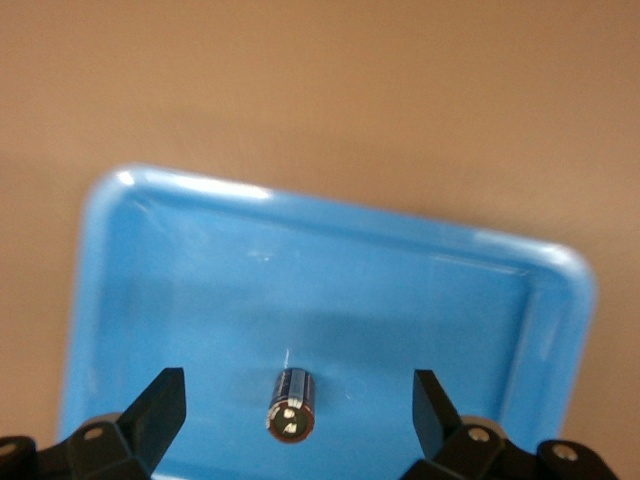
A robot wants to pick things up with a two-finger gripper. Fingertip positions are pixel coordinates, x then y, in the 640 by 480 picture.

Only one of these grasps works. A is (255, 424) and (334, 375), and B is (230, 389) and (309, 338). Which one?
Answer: A

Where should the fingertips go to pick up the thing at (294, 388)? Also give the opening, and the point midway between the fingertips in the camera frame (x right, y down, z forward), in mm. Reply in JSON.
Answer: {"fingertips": [[256, 394], [329, 401]], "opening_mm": 51, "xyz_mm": [-20, 105, 264]}

